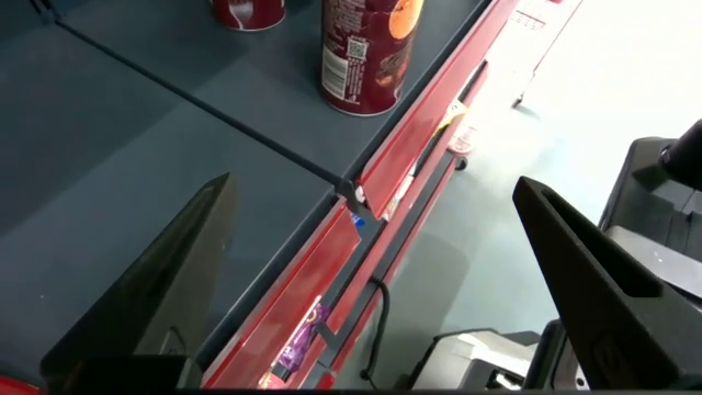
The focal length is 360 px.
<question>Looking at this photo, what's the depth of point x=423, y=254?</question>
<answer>49.1 inches</answer>
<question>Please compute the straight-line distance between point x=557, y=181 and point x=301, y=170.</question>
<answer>62.2 inches</answer>
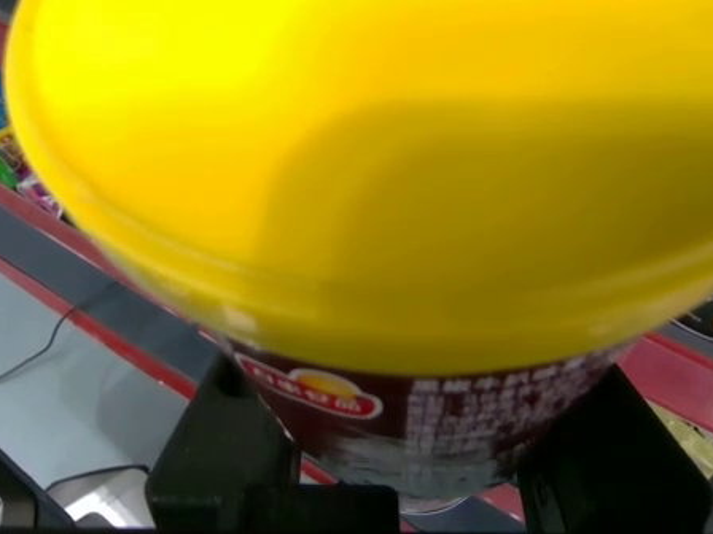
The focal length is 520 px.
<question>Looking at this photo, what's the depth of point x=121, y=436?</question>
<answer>44.6 inches</answer>
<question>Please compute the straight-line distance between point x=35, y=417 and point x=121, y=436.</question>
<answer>8.1 inches</answer>
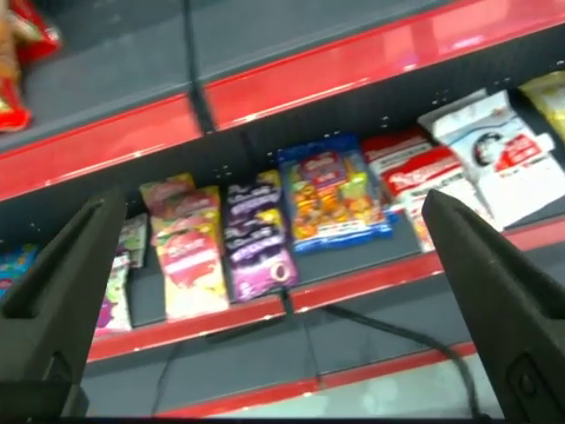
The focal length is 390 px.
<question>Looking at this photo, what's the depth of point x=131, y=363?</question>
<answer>39.6 inches</answer>
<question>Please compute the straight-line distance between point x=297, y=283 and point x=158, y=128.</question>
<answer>15.4 inches</answer>
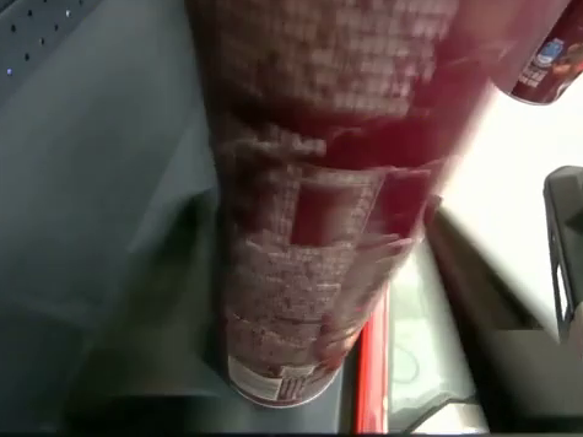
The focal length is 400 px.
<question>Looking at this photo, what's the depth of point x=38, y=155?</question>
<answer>11.7 inches</answer>
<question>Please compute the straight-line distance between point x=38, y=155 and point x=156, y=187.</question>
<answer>3.9 inches</answer>
